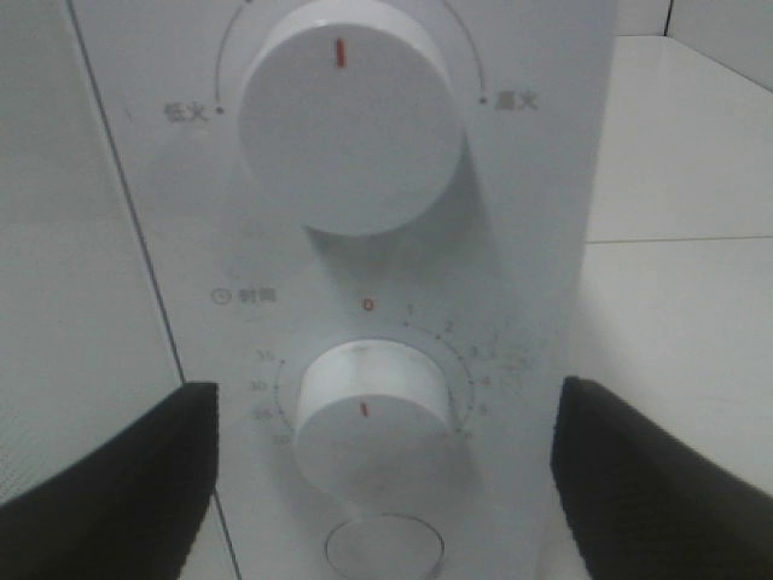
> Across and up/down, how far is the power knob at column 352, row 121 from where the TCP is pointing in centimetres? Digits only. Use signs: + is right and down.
-1, -6
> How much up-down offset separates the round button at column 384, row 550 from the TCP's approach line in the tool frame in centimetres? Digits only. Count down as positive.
7
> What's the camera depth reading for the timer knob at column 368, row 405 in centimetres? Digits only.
13
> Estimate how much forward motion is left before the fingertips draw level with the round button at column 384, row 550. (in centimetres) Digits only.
4
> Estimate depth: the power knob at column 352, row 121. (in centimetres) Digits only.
10
